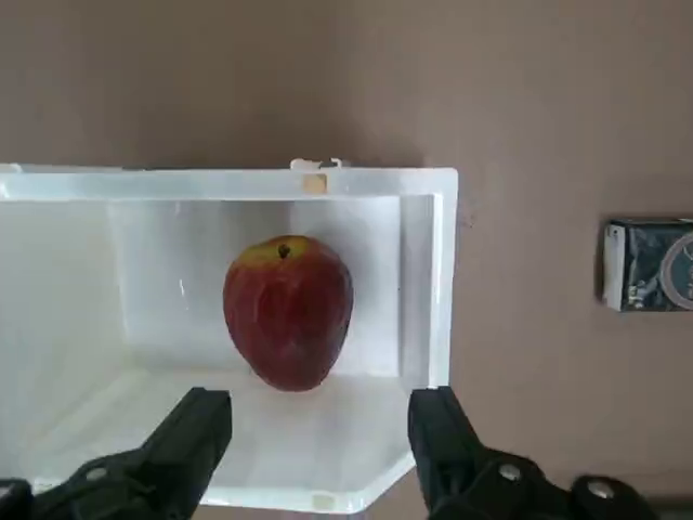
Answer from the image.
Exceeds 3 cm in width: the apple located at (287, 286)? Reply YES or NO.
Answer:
YES
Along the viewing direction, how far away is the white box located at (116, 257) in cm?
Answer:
about 28.7 cm
